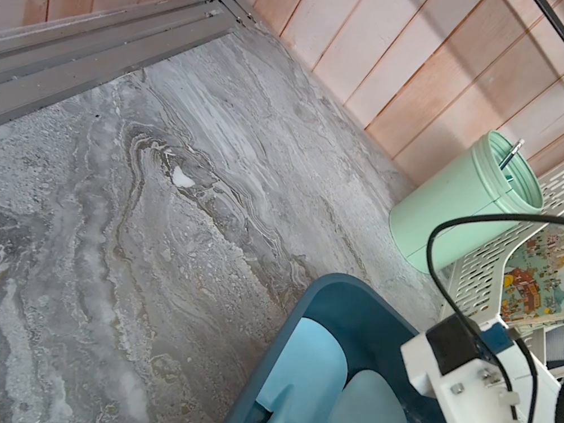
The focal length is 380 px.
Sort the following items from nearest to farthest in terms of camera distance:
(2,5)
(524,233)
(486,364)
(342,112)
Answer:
(486,364), (2,5), (524,233), (342,112)

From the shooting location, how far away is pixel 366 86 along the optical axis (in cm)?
58.9

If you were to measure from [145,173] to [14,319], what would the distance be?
0.142 meters

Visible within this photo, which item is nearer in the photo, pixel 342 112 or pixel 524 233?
pixel 524 233

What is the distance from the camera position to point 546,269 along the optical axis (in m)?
0.411

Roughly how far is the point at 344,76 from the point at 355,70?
2.0cm

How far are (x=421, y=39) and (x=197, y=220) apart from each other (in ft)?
1.291

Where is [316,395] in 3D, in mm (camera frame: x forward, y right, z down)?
(293, 29, 140)

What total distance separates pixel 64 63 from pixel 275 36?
0.295 m

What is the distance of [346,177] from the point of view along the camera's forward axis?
0.494 m

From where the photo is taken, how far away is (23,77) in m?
0.344

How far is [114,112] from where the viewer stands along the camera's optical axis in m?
0.363

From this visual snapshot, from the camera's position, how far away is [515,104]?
0.505m

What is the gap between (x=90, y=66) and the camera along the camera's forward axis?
0.381m

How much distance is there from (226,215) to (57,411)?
7.44 inches

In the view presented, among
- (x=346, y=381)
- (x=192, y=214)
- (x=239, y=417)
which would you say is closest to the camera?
(x=239, y=417)

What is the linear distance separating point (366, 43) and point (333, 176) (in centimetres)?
21.0

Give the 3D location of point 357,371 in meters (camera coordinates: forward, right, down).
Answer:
(0.332, 0.071, 0.140)

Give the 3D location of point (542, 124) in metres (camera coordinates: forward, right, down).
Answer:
(0.498, 0.365, -0.114)

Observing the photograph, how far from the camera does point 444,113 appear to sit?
21.74 inches

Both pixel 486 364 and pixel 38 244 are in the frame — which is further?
pixel 38 244

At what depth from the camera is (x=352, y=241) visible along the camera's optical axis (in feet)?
1.433

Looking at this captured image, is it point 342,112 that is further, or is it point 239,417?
point 342,112
